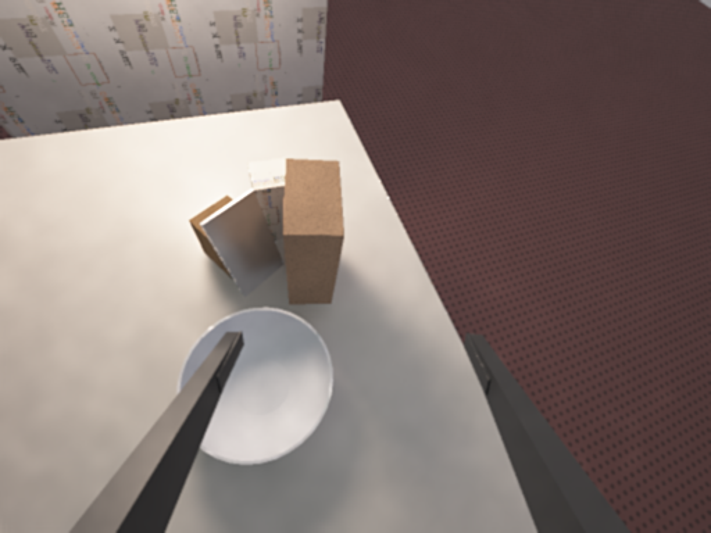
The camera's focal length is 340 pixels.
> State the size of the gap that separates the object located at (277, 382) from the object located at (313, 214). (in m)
0.030
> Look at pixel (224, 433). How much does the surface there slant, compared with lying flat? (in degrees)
46
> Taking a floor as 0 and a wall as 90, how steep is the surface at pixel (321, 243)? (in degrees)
90
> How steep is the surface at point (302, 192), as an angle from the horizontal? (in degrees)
0
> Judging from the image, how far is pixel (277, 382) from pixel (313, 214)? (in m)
0.223
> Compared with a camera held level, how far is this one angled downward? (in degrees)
60
